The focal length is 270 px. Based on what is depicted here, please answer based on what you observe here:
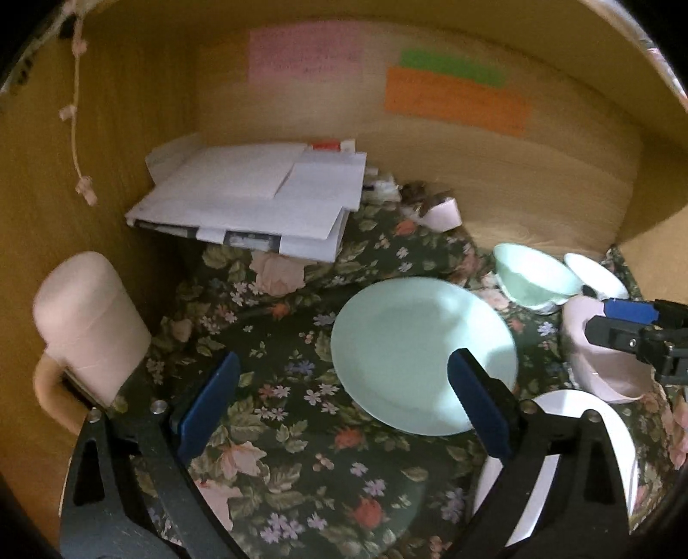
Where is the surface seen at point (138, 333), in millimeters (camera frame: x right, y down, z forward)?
(-153, 42, 149)

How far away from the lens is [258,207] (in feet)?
0.598

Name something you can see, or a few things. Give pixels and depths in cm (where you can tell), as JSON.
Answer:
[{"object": "white plate", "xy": [558, 402]}, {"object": "floral cloth", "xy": [274, 430], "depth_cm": 17.2}, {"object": "mint bowl", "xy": [532, 275]}, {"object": "mint plate", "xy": [423, 351], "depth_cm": 24.1}, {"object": "large pink bowl", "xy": [602, 378]}, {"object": "pale pink mug", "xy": [90, 319]}]

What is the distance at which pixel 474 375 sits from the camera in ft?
0.266

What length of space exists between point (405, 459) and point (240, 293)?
0.212 m

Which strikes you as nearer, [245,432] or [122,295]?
[122,295]

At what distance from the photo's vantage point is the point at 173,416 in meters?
0.059

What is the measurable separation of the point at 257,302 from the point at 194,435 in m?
0.203

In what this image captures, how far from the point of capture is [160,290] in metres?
0.239

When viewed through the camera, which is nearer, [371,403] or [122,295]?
[122,295]

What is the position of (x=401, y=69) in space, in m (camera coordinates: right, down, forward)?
(0.071, -0.254, 0.243)

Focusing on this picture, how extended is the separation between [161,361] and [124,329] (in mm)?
48

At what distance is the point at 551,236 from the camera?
1.162 feet

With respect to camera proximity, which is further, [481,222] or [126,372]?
[481,222]

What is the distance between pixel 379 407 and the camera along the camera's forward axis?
18.8 cm

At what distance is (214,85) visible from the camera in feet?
0.840

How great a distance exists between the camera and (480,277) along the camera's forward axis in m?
0.347

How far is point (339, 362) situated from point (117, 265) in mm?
228
